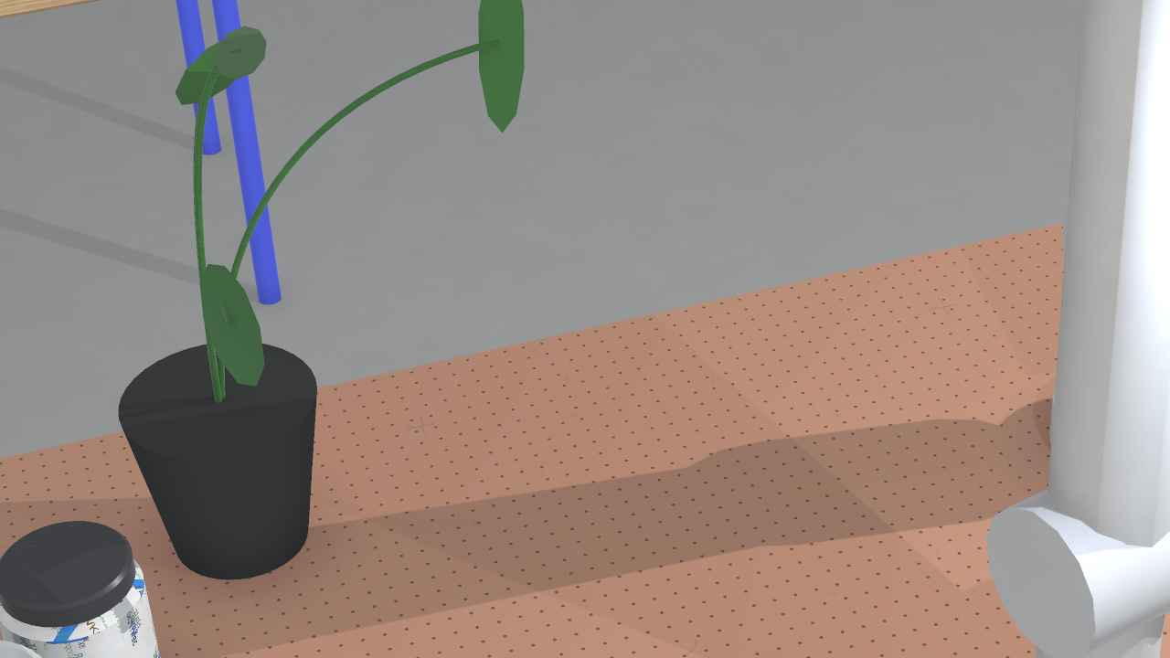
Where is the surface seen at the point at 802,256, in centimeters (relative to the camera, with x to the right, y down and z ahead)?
(26.2, -8.8, 280.5)

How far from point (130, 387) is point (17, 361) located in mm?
1445

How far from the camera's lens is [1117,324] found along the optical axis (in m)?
0.992

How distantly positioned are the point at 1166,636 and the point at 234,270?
1.774ft

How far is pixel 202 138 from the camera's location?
1.209m

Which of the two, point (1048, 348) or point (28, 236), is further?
point (28, 236)

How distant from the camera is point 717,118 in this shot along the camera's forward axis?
308.9 centimetres

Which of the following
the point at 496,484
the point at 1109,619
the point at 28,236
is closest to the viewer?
the point at 1109,619

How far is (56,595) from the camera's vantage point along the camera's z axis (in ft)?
3.851

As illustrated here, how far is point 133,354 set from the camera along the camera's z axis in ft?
8.874

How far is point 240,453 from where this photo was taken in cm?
126.1

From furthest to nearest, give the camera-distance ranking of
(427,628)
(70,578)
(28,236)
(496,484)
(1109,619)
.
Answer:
(28,236) → (496,484) → (427,628) → (70,578) → (1109,619)

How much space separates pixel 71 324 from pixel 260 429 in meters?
1.545

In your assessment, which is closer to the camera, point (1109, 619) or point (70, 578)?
point (1109, 619)

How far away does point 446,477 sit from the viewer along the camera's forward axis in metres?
1.397

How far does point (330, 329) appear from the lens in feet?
8.945

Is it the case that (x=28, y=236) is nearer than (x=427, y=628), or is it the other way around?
(x=427, y=628)

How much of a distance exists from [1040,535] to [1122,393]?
9.0 centimetres

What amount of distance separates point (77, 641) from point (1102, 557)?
0.509 m

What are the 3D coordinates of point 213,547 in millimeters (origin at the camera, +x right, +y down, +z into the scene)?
(-209, 123, 1310)

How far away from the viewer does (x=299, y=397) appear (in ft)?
4.266

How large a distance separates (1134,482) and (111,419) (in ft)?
5.725

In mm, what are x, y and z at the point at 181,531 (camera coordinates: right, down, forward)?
(-227, 114, 1310)
